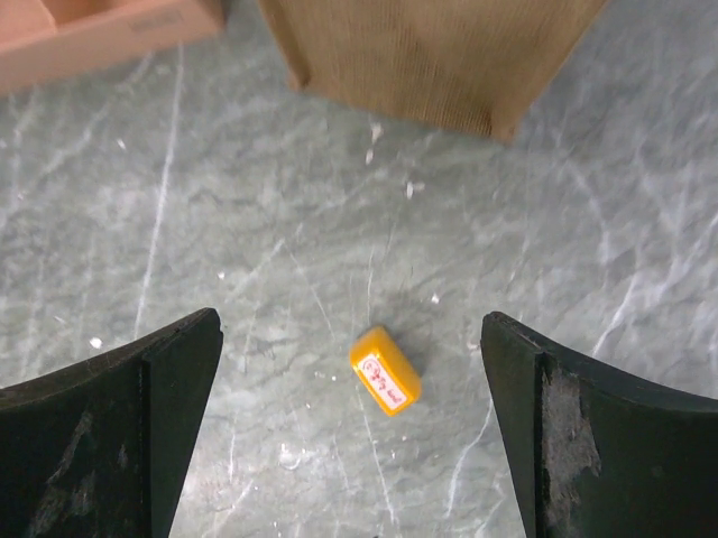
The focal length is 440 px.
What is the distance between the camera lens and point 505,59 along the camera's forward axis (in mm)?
187

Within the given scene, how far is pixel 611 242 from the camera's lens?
25.6 cm

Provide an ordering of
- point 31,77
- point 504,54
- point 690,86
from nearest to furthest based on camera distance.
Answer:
point 504,54 → point 690,86 → point 31,77

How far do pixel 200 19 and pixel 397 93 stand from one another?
12.8 cm

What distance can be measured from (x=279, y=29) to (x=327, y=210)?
0.103 metres

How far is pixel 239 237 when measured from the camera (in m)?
0.277

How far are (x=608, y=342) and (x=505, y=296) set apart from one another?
0.066m

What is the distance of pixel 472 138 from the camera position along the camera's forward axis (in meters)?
0.262

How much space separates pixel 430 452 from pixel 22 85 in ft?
1.146

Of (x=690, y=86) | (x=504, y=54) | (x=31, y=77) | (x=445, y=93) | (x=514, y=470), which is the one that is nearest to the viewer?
(x=514, y=470)

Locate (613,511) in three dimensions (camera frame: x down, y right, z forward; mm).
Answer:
(41, 41, 73)

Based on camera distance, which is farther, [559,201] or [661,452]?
[559,201]

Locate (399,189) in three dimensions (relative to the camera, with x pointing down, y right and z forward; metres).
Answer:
(-0.046, 0.020, 0.266)

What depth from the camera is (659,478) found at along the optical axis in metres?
0.060

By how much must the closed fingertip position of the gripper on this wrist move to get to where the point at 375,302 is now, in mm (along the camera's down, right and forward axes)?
(5, 8, 120)

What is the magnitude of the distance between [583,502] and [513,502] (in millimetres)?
216

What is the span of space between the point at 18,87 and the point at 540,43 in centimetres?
31.8

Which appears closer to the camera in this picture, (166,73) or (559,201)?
(559,201)

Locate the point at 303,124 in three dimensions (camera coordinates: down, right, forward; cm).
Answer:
(-8.7, -3.9, 27.1)

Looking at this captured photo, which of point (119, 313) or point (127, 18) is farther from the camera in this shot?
point (119, 313)

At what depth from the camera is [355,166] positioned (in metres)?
0.269

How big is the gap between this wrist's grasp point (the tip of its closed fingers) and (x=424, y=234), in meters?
0.127

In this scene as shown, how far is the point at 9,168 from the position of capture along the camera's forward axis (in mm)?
290

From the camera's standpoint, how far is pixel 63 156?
0.287 meters

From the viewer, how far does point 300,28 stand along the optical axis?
0.202 meters

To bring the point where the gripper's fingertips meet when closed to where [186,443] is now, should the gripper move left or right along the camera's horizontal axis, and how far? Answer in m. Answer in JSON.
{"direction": "left", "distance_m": 0.047}

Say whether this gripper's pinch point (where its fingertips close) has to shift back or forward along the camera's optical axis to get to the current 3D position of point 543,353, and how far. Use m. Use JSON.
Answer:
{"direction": "back", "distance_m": 0.049}
